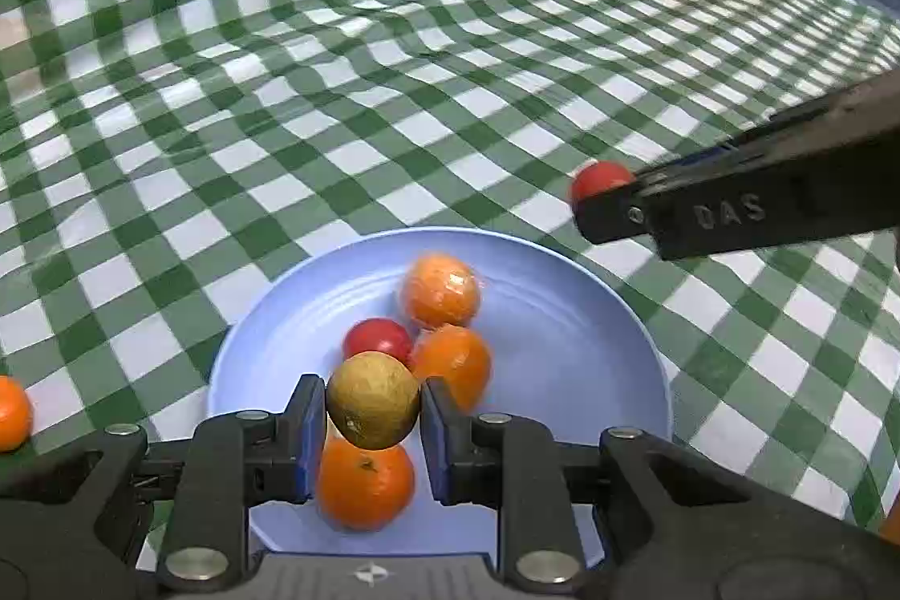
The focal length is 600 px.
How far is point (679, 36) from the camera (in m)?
0.591
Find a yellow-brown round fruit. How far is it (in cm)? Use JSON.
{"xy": [372, 392], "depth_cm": 14.3}
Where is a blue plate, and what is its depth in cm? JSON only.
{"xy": [577, 363], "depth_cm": 27.1}
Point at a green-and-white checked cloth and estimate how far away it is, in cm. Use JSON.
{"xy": [127, 12], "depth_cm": 49.2}
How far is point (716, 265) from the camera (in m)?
0.316
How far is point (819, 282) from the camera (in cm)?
30.0
